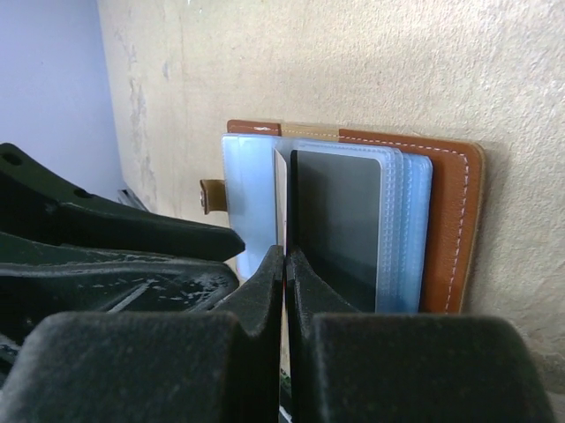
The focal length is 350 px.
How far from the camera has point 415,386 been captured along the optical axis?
1.18 inches

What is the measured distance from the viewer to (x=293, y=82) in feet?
0.512

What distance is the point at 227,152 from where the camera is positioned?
0.193 metres

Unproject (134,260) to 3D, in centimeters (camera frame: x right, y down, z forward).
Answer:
(-6.0, 1.7, 13.5)

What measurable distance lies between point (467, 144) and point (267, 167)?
0.317ft

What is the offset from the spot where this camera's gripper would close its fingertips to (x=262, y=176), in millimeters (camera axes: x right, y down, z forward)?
(-12, -35, 22)

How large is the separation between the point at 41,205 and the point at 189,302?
81mm

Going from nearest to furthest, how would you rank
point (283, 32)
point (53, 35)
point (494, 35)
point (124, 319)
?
1. point (124, 319)
2. point (494, 35)
3. point (283, 32)
4. point (53, 35)

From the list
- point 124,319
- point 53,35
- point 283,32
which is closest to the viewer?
point 124,319

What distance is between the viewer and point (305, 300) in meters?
0.087

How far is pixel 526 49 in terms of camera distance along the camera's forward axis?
0.080m

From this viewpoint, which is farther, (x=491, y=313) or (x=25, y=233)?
(x=25, y=233)

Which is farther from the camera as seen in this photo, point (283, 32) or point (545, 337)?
point (283, 32)

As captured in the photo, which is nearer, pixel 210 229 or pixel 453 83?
pixel 453 83

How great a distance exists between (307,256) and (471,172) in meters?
0.077

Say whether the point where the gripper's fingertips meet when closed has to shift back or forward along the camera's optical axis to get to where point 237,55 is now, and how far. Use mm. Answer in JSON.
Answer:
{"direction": "forward", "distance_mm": 44}

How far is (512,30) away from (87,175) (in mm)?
679

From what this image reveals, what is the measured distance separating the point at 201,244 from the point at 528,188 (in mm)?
131

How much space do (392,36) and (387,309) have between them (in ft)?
0.288

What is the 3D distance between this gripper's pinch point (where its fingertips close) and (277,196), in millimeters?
28

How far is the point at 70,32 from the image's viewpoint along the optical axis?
543 millimetres

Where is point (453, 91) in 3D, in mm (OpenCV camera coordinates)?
(46, -35, 96)

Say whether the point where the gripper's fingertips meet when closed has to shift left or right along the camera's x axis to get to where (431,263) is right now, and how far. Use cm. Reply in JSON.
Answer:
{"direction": "right", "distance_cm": 4.3}

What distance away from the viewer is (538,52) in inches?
3.07

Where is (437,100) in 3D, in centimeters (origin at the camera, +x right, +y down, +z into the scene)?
(4.3, -3.4, 10.0)

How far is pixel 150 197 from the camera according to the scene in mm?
457

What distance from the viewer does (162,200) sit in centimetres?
40.2
